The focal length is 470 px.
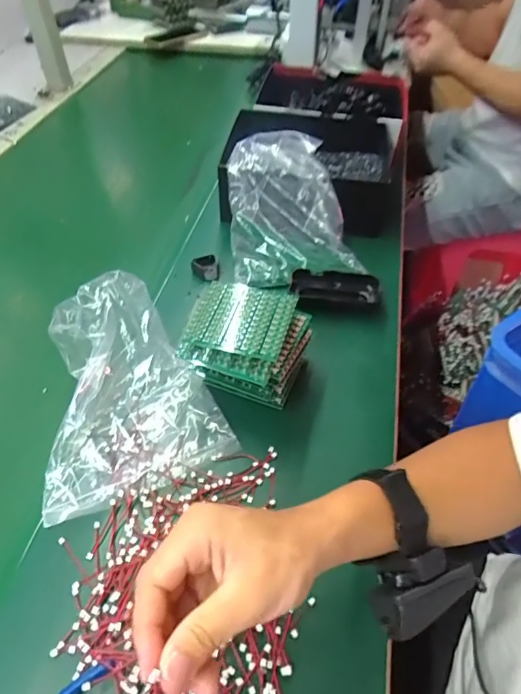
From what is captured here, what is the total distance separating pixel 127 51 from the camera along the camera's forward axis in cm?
122.7

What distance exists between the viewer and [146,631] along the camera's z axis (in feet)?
0.751

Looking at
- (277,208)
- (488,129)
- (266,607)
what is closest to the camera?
(266,607)

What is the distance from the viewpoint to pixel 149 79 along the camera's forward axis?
4.259ft

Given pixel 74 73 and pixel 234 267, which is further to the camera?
pixel 74 73

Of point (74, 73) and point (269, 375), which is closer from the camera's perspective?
point (269, 375)

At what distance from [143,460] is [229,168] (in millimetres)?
395

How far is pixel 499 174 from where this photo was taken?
1.089m

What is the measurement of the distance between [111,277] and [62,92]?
2.476 ft

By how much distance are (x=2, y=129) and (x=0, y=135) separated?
0.015 metres

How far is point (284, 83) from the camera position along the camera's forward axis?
861mm

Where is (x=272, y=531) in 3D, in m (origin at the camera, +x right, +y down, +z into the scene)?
(0.007, 0.103, 0.262)

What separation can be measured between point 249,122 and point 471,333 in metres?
0.560

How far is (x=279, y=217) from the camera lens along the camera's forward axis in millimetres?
615

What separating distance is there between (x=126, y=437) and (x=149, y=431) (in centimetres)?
2.2

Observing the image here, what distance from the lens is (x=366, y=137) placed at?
2.632 feet

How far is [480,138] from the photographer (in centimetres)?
108.5

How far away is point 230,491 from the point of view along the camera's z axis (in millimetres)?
419

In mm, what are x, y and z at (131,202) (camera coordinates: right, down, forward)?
(-458, -514, 1684)

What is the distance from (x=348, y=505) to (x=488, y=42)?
180.0cm

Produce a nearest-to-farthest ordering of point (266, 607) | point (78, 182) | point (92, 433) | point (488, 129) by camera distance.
point (266, 607) < point (92, 433) < point (488, 129) < point (78, 182)

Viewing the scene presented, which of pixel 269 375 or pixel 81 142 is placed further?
pixel 81 142

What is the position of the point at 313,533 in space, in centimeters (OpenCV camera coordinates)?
(3.1, 10.8, 27.1)
